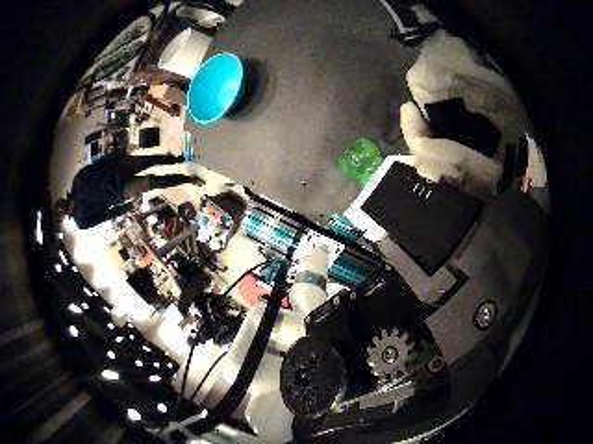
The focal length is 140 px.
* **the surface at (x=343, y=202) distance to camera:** 33.2 cm.
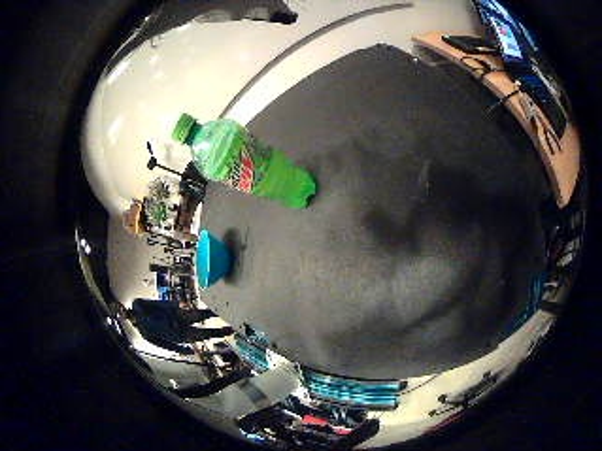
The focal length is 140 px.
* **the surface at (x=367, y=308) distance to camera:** 16.8 cm.
